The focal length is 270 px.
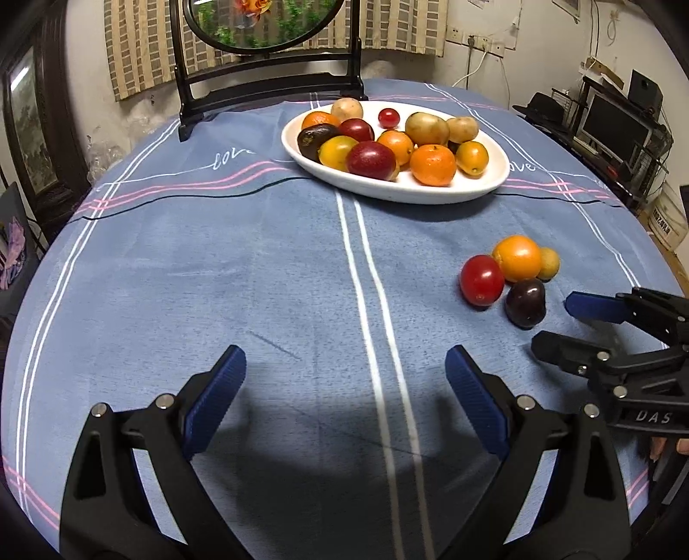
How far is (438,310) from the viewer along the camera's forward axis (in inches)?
6.04

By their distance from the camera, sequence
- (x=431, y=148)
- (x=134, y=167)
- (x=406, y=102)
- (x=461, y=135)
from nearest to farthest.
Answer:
(x=431, y=148) < (x=461, y=135) < (x=134, y=167) < (x=406, y=102)

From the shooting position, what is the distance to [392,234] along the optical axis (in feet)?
0.630

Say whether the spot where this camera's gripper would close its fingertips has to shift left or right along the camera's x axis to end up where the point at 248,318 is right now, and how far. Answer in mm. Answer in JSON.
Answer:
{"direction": "left", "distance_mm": 57}

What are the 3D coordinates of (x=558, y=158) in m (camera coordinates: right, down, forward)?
(0.384, -0.206, 0.323)

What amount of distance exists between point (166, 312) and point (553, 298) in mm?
281

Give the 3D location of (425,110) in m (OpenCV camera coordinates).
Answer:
(0.120, -0.241, 0.325)

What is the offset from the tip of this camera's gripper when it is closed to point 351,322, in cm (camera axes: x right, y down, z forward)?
(0.4, -0.7, 1.9)

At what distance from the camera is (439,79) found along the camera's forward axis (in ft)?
3.023

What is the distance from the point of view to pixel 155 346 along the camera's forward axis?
0.432ft

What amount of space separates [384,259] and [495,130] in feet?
1.256

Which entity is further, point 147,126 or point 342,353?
point 147,126

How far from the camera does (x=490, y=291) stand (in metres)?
0.141

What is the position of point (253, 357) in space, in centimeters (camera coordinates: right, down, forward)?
(-5.0, 4.6, 13.3)

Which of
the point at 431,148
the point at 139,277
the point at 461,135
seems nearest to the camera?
the point at 139,277

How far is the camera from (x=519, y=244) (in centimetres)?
15.5

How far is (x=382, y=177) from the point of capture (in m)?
0.194

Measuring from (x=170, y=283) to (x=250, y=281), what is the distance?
65mm

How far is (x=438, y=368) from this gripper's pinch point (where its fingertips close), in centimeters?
5.4

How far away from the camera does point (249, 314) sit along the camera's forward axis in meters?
0.150

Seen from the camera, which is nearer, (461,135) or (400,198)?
(400,198)

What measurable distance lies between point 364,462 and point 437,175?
8.75 inches

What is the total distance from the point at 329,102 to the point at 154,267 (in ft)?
1.474

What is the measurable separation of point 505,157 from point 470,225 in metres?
0.117

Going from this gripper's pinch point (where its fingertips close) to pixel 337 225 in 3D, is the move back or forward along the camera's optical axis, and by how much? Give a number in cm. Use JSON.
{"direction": "forward", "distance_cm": 6.7}

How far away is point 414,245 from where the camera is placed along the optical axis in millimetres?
188
